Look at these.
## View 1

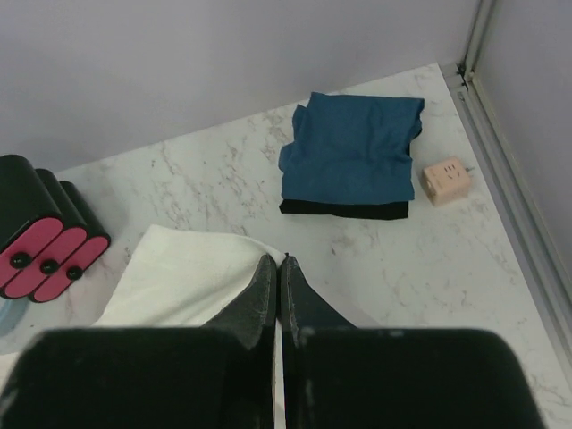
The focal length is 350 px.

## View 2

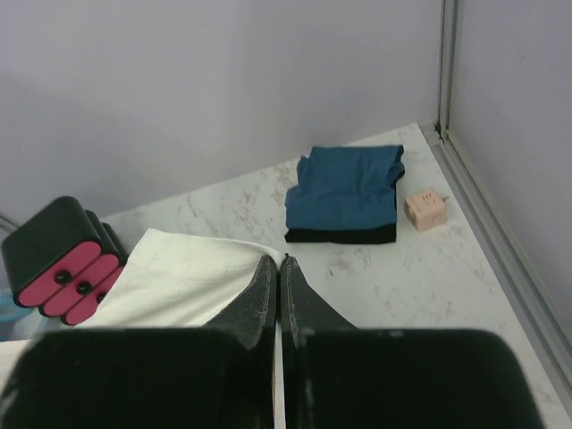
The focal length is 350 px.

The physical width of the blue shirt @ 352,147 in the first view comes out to 22.3 centimeters.
